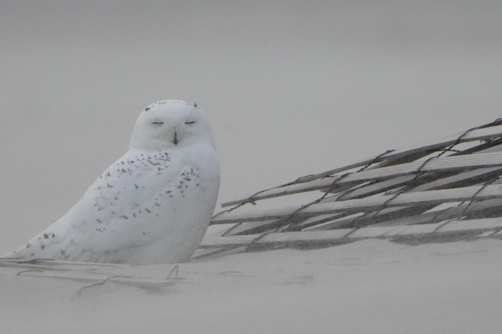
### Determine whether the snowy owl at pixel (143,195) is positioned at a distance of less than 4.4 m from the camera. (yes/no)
yes

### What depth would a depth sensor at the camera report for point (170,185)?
approx. 2.22 m

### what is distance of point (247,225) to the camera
approx. 2.32 m

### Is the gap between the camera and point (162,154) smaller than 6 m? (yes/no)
yes

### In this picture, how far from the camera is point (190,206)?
approx. 2.20 m

